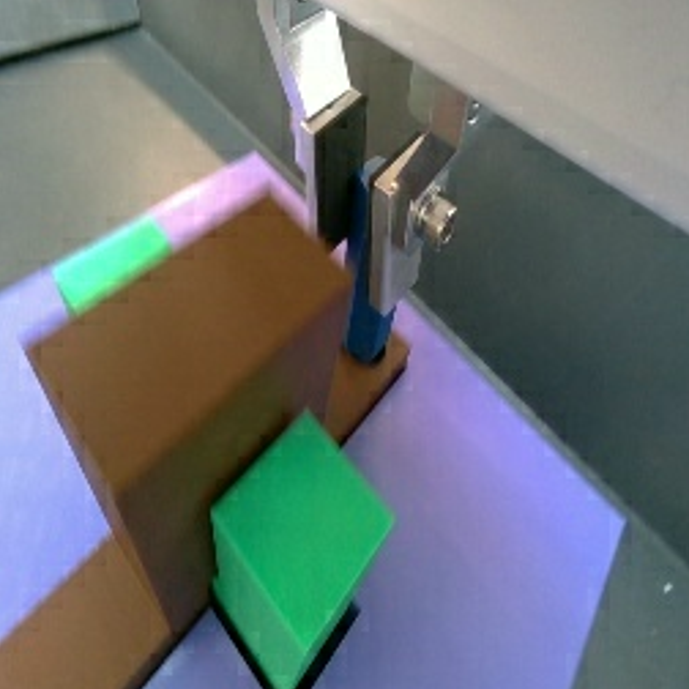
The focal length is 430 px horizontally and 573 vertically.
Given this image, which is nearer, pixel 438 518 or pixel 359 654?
pixel 359 654

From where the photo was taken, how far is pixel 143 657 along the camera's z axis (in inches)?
4.52

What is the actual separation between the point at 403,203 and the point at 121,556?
113 millimetres

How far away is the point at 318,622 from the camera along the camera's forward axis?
0.280 ft

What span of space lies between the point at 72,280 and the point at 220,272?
0.050 metres

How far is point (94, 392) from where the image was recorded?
7.5 cm

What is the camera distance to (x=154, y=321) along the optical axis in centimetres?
8.4

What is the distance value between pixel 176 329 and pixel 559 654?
0.147 meters

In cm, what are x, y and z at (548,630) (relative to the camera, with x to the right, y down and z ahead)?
(7.1, 7.5, 14.8)

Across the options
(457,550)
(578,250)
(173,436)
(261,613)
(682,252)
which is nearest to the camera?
(173,436)

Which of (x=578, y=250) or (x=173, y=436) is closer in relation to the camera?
(x=173, y=436)

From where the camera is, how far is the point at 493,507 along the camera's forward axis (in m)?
0.166

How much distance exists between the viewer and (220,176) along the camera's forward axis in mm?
230

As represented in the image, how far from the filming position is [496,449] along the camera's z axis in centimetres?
18.0

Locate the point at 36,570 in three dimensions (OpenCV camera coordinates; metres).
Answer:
(-0.094, 0.052, 0.128)

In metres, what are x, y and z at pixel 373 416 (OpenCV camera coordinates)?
(0.012, 0.022, 0.177)

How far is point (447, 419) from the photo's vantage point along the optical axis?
18.2 cm

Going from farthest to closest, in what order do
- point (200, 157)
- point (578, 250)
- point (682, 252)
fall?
point (200, 157) → point (578, 250) → point (682, 252)

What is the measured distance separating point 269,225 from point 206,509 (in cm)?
5.2

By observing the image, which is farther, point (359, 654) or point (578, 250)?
point (578, 250)

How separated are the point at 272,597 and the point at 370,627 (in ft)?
0.212

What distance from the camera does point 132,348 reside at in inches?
3.17

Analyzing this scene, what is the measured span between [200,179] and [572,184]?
0.789ft
